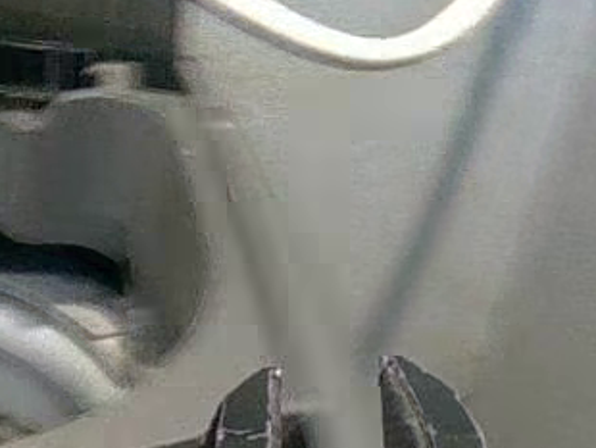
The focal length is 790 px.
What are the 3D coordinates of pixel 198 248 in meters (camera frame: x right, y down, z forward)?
(-0.041, 0.010, 0.315)

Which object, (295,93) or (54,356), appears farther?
(295,93)

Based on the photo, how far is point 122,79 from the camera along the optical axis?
1.460 feet

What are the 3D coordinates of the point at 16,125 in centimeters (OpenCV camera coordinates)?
(-15.7, -5.4, 42.8)

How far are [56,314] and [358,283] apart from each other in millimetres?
320

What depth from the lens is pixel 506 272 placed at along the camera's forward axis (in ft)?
2.513

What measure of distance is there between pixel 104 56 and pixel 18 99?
5.4 cm

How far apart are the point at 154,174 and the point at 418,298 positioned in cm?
40.2

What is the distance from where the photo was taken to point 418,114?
67.2 centimetres

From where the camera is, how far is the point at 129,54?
44.4cm

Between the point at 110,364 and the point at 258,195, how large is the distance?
0.577 ft

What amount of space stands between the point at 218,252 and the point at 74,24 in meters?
0.199

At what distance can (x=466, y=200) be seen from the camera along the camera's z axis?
0.721 m

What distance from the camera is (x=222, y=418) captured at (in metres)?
0.093

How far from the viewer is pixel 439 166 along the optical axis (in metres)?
0.698

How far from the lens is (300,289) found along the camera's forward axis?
0.940ft

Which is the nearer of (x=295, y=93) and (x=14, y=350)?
(x=14, y=350)

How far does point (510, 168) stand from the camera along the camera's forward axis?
0.720 m

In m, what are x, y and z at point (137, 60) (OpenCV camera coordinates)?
(-0.092, -0.092, 0.447)

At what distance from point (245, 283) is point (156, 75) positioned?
0.210 meters
